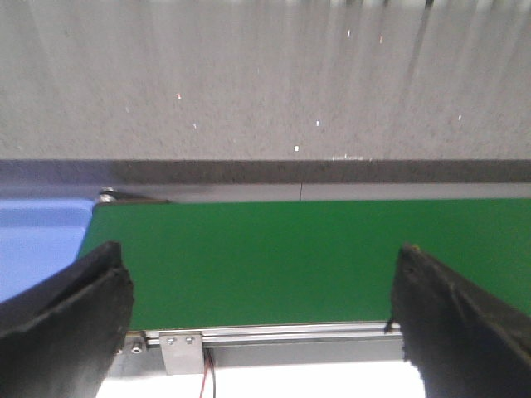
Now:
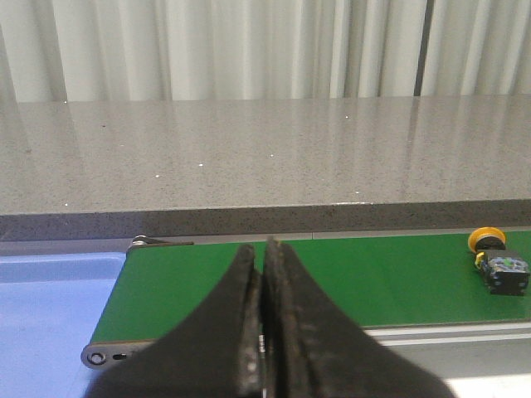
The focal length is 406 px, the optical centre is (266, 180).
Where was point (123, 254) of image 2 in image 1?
[91, 206]
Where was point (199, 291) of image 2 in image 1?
[173, 265]
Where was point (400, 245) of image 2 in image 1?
[397, 212]
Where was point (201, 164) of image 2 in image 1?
[179, 95]
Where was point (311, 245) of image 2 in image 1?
[300, 209]
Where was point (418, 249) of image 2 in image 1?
[417, 218]
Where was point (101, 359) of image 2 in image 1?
hidden
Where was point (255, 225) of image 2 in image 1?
[239, 177]
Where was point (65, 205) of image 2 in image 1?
[19, 148]
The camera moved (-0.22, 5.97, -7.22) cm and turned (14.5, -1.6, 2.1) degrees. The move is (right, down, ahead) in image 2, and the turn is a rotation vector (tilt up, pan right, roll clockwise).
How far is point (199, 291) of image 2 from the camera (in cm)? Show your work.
Match in image 1: (173, 265)
Lens distortion: small
Corrected for the turn = (173, 265) rotated by (-14.5, 1.6, -2.1) degrees = (182, 384)
Parallax in y = 384 - 291 = 93 px
Pixels from centre = 384 - 180 = 204 px
Depth = (focal length * move down - pixels from centre * move ahead) / parallax = (406 * 5.97 - 204 * (-7.22)) / 93 = (2423.82 - (-1472.88)) / 93 = 3896.7 / 93 = 41.9 cm
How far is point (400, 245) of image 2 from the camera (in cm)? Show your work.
Match in image 1: (397, 212)
Lens distortion: small
Corrected for the turn = (397, 212) rotated by (-14.5, 1.6, -2.1) degrees = (420, 315)
Parallax in y = 315 - 245 = 70 px
Pixels from centre = 315 - 180 = 135 px
Depth = (focal length * move down - pixels from centre * move ahead) / parallax = (406 * 5.97 - 135 * (-7.22)) / 70 = (2423.82 - (-974.7)) / 70 = 3398.52 / 70 = 48.6 cm
